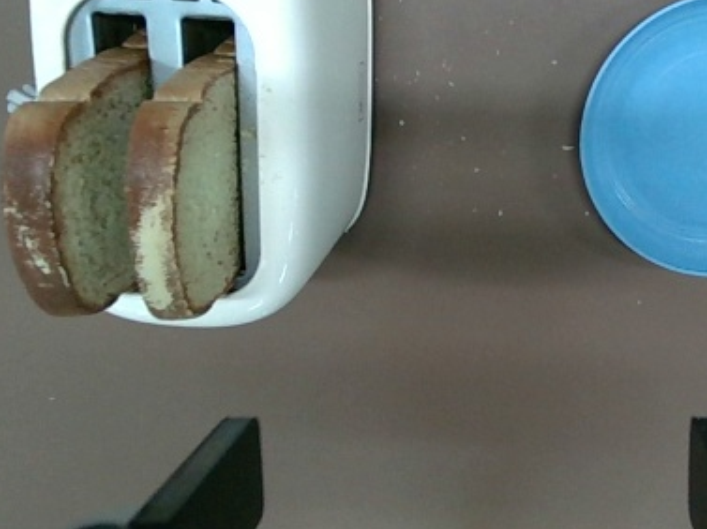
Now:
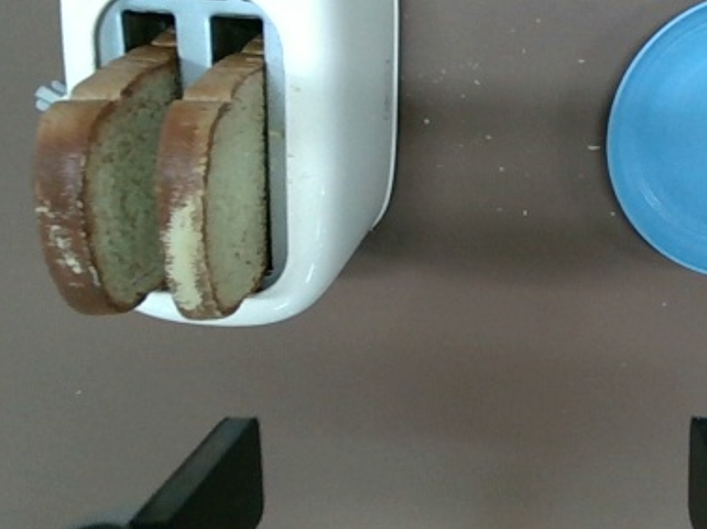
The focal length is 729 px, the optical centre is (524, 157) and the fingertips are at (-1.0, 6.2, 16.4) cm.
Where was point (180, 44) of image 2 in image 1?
[151, 45]
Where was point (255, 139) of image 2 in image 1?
[227, 140]
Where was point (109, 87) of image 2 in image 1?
[78, 88]
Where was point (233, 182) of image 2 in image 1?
[204, 183]
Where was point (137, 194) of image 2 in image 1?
[108, 195]
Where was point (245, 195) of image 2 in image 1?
[217, 196]
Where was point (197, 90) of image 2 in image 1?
[167, 91]
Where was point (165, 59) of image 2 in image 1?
[136, 60]
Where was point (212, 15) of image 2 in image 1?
[183, 17]
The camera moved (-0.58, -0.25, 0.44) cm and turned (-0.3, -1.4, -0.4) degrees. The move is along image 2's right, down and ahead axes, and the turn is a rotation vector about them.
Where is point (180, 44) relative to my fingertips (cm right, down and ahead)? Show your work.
In image 1: (151, 45)
Lens distortion: small
With the camera's turn undone = (151, 45) rotated by (0.3, 1.4, 0.4) degrees = (174, 40)
Shift in x = 174 - 180 = -6 px, too small to triangulate
Estimated depth ≈ 34.0 cm
Right of the camera = (x - centre x) * depth / focal length = (180 - 524) * 34.0 / 729 = -16.0 cm
Down from the camera = (y - centre y) * depth / focal length = (44 - 157) * 34.0 / 729 = -5.3 cm
From the fingertips = (right, down, depth) - fingertips = (-16.0, -5.3, 34.0) - (-1.0, 6.2, 16.4) = (-15.0, -11.5, 17.6) cm
Between the fingers? no
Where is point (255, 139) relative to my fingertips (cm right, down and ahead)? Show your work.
In image 1: (227, 140)
Lens distortion: small
With the camera's turn undone = (227, 140) rotated by (0.3, 1.4, 0.4) degrees = (248, 134)
Shift in x = 248 - 255 = -7 px, too small to triangulate
Estimated depth ≈ 33.4 cm
Right of the camera = (x - centre x) * depth / focal length = (255 - 524) * 33.4 / 729 = -12.3 cm
Down from the camera = (y - centre y) * depth / focal length = (139 - 157) * 33.4 / 729 = -0.8 cm
From the fingertips = (right, down, depth) - fingertips = (-12.3, -0.8, 33.4) - (-1.0, 6.2, 16.4) = (-11.3, -7.0, 17.0) cm
Between the fingers? no
